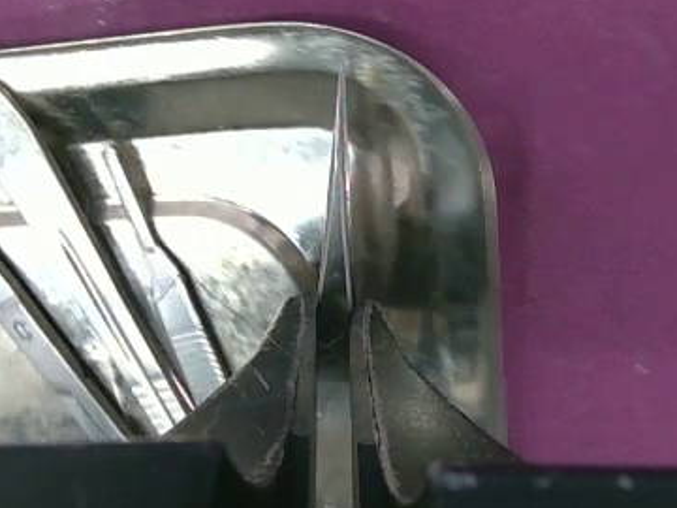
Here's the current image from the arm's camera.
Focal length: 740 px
Which sits further from the lens, the point at column 164, row 179 or the point at column 81, row 437? Answer: The point at column 81, row 437
the point at column 17, row 119 vs the point at column 228, row 426, which is further away Answer: The point at column 17, row 119
Is the point at column 288, row 236 less than 4 inches away from where the picture was taken? Answer: No
Along the viewing direction, how far away is the point at column 471, row 354? Measure in inches. Answer: About 6.0 inches
Let me know the depth of the point at column 196, row 364. Measure in inches. Answer: About 6.5 inches
Q: distance between the point at column 288, row 236 and the point at column 17, row 119? Measure in inches. Answer: About 2.3 inches
